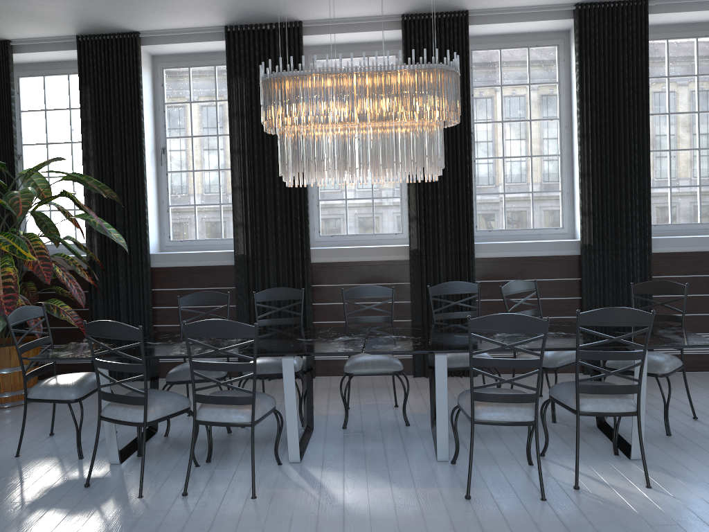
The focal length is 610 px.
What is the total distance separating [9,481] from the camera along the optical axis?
3.57 meters

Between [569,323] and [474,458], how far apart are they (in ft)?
3.84

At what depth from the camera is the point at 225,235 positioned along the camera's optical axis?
620cm

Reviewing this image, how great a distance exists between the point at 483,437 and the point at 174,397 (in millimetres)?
1984

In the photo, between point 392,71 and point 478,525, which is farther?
point 392,71

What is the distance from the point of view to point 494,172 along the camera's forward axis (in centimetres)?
595

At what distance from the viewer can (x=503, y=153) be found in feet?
19.4

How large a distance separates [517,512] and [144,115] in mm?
4843

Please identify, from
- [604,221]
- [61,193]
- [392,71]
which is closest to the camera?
[392,71]

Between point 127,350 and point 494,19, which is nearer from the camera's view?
point 127,350

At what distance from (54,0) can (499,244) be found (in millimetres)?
4278

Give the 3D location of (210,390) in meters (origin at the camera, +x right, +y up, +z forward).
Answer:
(-1.28, -1.32, 5.45)

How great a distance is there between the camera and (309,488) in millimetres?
3332

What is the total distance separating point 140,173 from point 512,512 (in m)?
4.42

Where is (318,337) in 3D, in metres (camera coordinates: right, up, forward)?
(-0.24, -0.63, 4.00)

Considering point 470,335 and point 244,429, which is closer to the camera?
point 470,335

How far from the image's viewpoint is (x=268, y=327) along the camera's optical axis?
5.73m

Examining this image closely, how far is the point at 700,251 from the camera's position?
5.46 meters

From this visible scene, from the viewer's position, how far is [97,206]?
5.86 meters

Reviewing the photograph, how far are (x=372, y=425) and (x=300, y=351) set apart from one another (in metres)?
1.11

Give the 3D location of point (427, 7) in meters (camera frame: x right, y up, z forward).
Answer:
(0.64, 2.05, 5.40)

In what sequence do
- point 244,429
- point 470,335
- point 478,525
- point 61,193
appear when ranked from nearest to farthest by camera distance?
point 478,525 → point 470,335 → point 244,429 → point 61,193

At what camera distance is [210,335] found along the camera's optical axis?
3231mm
